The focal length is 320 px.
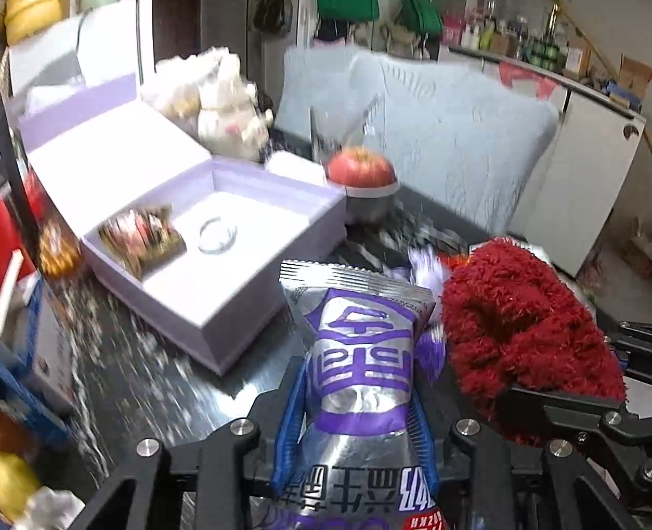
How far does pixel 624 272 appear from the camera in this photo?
1.501m

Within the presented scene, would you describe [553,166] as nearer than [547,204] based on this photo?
Yes

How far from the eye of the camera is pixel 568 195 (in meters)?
1.227

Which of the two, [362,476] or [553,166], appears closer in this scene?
[362,476]

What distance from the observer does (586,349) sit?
0.311 ft

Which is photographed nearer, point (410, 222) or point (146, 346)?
point (146, 346)

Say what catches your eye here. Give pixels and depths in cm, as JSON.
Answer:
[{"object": "dark table", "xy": [155, 378], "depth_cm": 22.7}, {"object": "snack bag", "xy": [361, 374], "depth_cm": 8.9}]

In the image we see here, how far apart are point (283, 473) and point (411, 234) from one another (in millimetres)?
351

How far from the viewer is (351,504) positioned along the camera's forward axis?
0.064m

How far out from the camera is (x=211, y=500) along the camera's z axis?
0.167 feet

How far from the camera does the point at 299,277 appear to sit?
0.127m

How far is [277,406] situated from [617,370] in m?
0.139

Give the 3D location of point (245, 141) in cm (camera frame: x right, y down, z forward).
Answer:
(-11.9, -18.0, 43.2)

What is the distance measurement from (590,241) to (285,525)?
1.787m

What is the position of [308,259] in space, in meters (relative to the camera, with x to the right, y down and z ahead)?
(-0.018, -0.005, 0.314)

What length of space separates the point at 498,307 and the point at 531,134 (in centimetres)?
46.6

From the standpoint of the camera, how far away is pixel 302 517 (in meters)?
0.061

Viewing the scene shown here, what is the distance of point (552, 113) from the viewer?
0.381 meters
